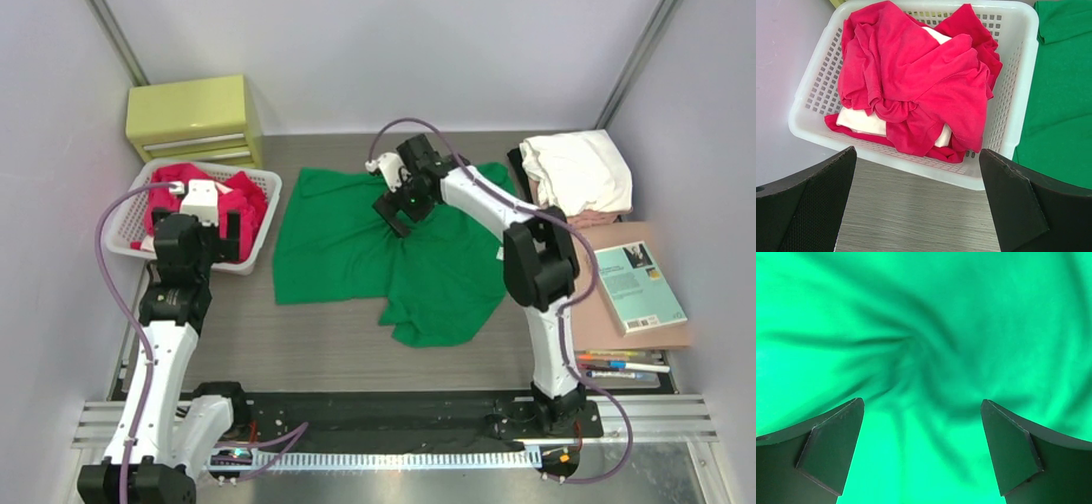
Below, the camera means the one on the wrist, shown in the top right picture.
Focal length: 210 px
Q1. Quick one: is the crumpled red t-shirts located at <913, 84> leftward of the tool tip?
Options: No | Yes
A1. Yes

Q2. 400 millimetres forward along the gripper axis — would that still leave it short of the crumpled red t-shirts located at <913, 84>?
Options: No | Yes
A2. No

